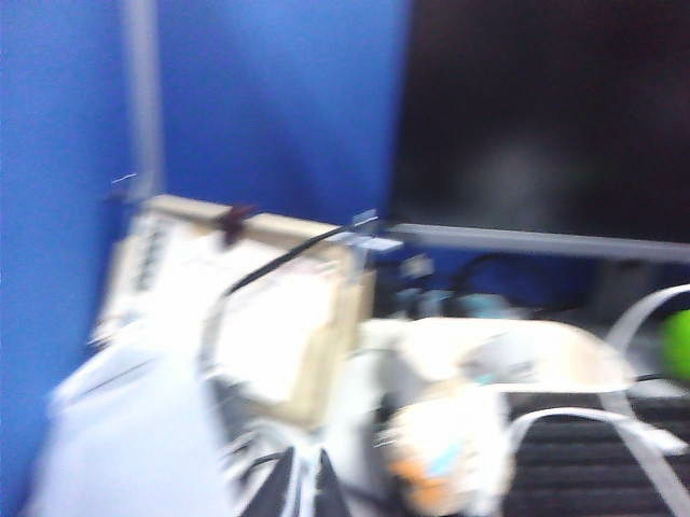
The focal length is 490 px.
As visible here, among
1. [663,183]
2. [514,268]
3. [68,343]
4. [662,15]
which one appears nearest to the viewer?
[68,343]

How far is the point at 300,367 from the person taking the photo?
374 mm

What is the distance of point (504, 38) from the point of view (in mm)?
375

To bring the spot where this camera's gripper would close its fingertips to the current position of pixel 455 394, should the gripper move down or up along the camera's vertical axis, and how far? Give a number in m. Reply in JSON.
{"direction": "down", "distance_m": 0.038}

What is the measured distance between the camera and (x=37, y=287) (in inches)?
11.91

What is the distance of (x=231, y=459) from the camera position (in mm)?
337

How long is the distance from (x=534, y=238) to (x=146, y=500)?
35.3cm

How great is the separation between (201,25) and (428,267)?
1.159ft

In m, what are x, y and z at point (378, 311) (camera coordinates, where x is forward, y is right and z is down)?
(0.496, 0.025, 0.053)

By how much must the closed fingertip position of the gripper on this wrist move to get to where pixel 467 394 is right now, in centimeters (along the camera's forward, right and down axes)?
(17.8, 7.2, 3.7)

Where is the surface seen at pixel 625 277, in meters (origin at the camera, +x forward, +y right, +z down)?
(0.560, 0.309, 0.020)

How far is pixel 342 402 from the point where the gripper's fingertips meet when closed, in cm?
33.4

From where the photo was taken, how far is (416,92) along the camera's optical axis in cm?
38.4

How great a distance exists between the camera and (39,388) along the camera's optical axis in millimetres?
305

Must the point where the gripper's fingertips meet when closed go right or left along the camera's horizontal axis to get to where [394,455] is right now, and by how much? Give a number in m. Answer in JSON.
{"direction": "right", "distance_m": 0.031}

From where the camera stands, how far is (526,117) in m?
0.396

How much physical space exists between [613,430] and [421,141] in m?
0.261

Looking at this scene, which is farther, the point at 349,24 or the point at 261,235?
the point at 349,24

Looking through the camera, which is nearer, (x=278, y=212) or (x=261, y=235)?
(x=261, y=235)

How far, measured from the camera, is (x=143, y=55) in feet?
1.597

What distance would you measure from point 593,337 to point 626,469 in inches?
9.58

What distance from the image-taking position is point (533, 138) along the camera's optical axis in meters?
0.403

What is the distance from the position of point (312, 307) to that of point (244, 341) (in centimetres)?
5.9

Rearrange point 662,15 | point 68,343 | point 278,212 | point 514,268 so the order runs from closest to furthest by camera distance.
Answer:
point 68,343
point 662,15
point 278,212
point 514,268

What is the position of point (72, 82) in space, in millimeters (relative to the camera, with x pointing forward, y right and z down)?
(348, -199, -126)

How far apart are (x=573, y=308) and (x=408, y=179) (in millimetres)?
329
